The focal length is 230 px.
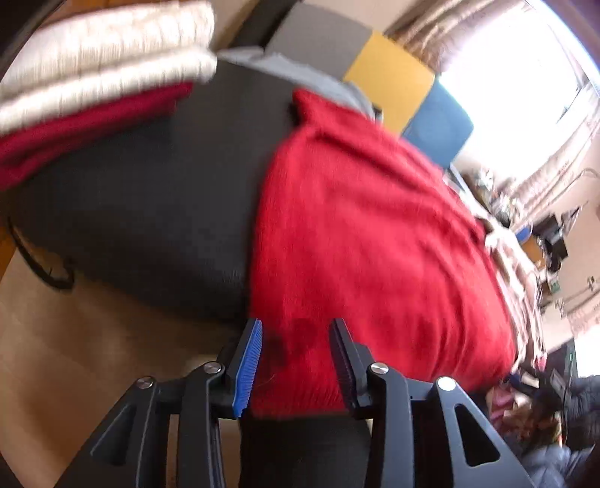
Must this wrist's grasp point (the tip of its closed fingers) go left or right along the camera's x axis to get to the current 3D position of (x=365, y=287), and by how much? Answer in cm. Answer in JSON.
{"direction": "right", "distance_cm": 5.5}

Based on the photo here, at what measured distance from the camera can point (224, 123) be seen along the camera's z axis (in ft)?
0.752

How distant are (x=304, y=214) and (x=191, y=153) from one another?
0.121m

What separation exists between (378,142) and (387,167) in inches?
2.53

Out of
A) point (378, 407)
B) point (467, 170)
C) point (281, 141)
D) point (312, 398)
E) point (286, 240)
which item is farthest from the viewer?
point (467, 170)

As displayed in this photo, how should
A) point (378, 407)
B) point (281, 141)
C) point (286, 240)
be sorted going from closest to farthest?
point (378, 407) → point (286, 240) → point (281, 141)

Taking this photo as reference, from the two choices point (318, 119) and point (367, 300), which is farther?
point (318, 119)

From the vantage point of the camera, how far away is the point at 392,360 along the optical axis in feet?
0.538

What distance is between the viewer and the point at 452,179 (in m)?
1.005

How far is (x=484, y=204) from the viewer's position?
1095mm

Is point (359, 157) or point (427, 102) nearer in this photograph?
point (359, 157)

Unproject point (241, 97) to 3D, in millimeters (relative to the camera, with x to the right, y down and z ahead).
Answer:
(-87, -258, 293)

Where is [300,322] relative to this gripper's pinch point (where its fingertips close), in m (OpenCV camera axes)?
(0.003, 0.007, 0.016)

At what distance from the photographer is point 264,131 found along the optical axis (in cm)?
25.3

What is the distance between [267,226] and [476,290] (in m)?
0.314

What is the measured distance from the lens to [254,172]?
202 mm

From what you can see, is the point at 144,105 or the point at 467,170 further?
the point at 467,170

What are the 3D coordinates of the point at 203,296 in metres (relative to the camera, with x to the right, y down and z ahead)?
(-0.067, 0.027, 0.155)

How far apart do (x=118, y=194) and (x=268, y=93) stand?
1.143 feet

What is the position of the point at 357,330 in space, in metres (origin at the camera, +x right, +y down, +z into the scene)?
(0.045, 0.053, 0.159)

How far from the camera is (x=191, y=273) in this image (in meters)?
0.141

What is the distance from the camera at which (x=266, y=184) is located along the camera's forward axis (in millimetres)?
195

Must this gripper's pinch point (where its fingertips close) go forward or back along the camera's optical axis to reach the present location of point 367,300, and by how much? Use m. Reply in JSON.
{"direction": "forward", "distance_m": 0.042}

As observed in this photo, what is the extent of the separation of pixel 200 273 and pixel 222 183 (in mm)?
82

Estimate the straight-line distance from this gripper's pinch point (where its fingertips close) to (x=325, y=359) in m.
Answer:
0.040

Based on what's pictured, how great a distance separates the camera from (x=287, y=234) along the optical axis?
0.559ft

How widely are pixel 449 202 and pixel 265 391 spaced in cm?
41.3
